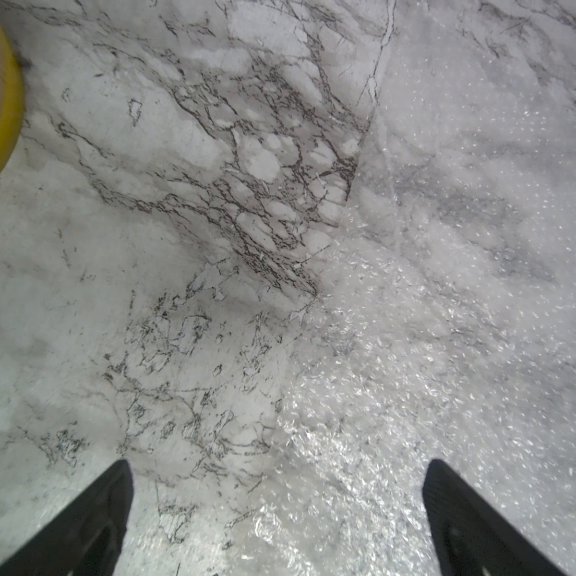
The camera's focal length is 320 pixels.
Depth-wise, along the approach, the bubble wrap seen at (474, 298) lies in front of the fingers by 0.148 m.
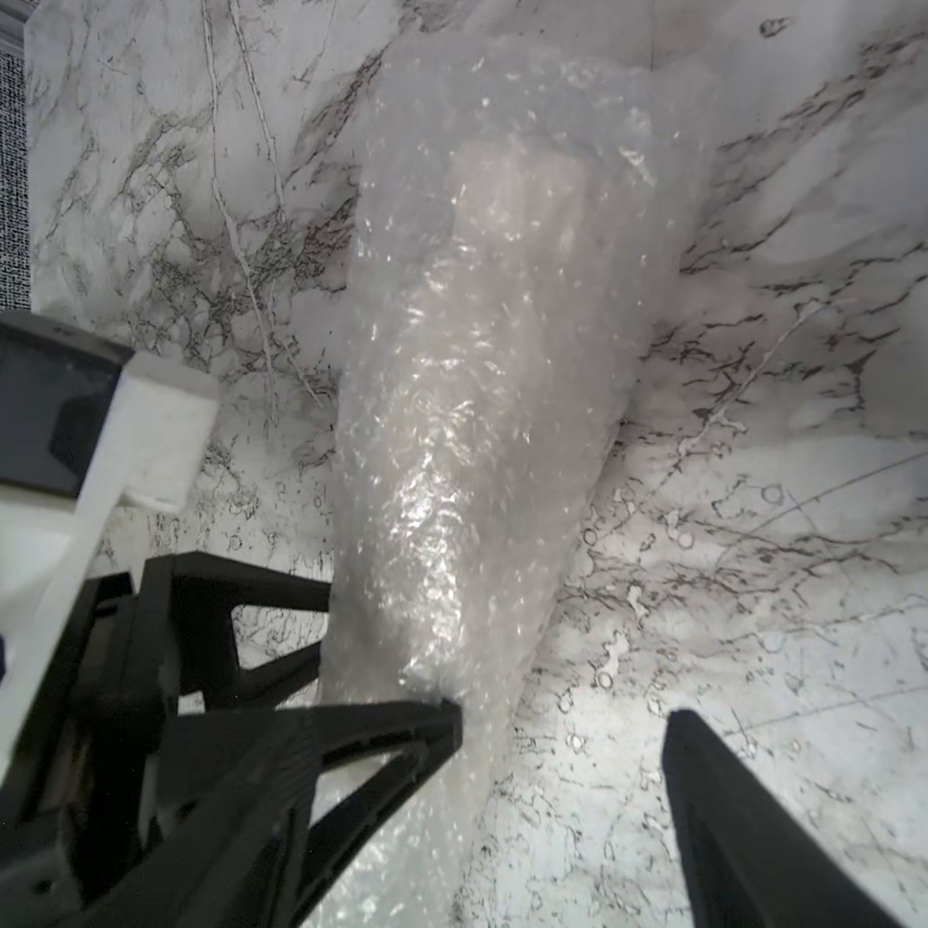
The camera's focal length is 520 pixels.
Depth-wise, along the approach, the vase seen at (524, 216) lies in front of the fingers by 0.078 m.
